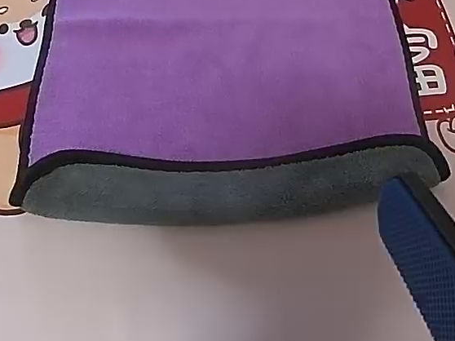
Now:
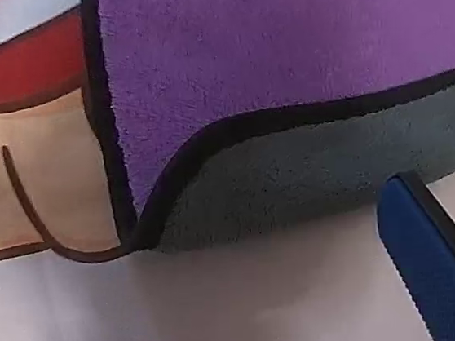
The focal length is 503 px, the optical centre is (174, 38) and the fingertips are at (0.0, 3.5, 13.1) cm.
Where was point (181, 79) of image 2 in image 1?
[71, 129]
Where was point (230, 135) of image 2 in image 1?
[74, 159]
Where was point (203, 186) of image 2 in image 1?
[48, 182]
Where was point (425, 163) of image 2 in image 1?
[205, 210]
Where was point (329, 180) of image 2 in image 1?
[132, 200]
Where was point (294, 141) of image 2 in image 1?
[112, 172]
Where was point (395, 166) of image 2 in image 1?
[182, 205]
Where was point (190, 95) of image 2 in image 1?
[73, 139]
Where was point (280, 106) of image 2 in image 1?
[115, 153]
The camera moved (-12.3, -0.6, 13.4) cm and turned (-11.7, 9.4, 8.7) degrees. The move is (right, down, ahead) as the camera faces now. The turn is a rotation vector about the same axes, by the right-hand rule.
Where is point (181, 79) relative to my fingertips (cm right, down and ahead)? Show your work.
In image 1: (71, 129)
Lens distortion: small
Without the rotation = (71, 129) rotated by (11.7, -9.4, -8.7) degrees = (-8, 49)
Parallax in x = -8 - 181 = -189 px
Pixels from centre = -8 - 174 = -182 px
Depth = (focal length · move right - pixels from centre · move ahead) / parallax = (503 · (-12.3) - (-182) · 13.4) / (-189) = (-6186.9 - (-2438.8)) / (-189) = -3748.1 / (-189) = 19.8 cm
Right of the camera = (x - centre x) · depth / focal length = (181 - 174) · 19.8 / 503 = 0.3 cm
Down from the camera = (y - centre y) · depth / focal length = (79 - 38) · 19.8 / 503 = 1.6 cm
From the fingertips = (right, down, depth) - fingertips = (0.3, 1.6, 19.8) - (0.0, 3.5, 13.1) = (0.3, -1.9, 6.7) cm
Between the fingers? no
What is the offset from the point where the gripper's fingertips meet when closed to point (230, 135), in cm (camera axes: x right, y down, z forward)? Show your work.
In image 1: (74, 159)
Lens distortion: small
Without the rotation = (74, 159) rotated by (11.7, -9.4, -8.7) degrees = (2, 77)
Parallax in x = 2 - 230 = -228 px
Pixels from centre = 2 - 174 = -172 px
Depth = (focal length · move right - pixels from centre · move ahead) / parallax = (503 · (-12.3) - (-172) · 13.4) / (-228) = (-6186.9 - (-2304.8)) / (-228) = -3882.1 / (-228) = 17.0 cm
Right of the camera = (x - centre x) · depth / focal length = (230 - 174) · 17.0 / 503 = 1.9 cm
Down from the camera = (y - centre y) · depth / focal length = (135 - 38) · 17.0 / 503 = 3.3 cm
From the fingertips = (right, down, depth) - fingertips = (1.9, 3.3, 17.0) - (0.0, 3.5, 13.1) = (1.9, -0.2, 3.9) cm
Between the fingers? no
